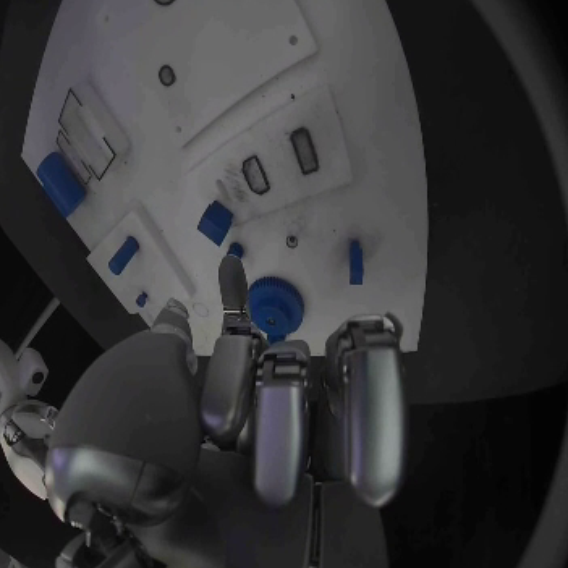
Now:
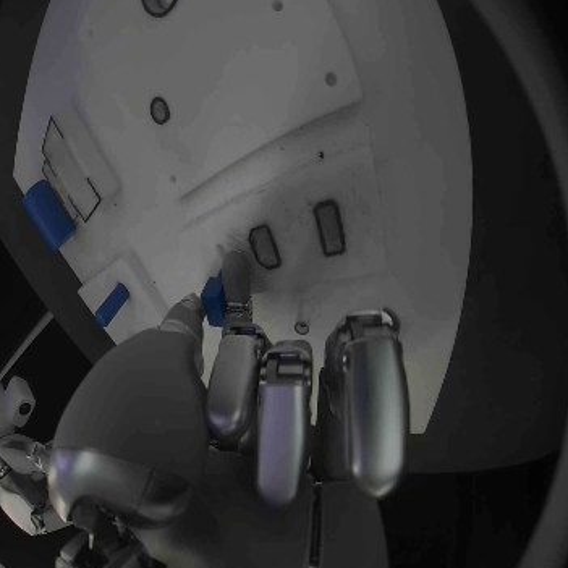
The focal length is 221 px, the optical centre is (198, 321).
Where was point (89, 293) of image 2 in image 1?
[98, 256]
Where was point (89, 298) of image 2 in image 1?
[98, 261]
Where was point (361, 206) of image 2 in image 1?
[326, 129]
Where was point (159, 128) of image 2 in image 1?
[166, 90]
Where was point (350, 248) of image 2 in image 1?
[322, 165]
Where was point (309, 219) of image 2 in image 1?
[288, 145]
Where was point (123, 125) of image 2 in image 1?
[134, 92]
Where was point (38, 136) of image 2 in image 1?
[50, 113]
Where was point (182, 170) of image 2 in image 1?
[186, 121]
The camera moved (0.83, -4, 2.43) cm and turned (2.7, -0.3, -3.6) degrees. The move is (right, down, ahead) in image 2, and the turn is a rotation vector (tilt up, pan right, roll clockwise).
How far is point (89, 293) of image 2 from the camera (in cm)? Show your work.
Match in image 1: (98, 256)
Lens distortion: too large to triangulate
Depth ≈ 27.7 cm
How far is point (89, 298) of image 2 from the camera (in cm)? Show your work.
Match in image 1: (98, 261)
Lens distortion: too large to triangulate
Depth ≈ 28.5 cm
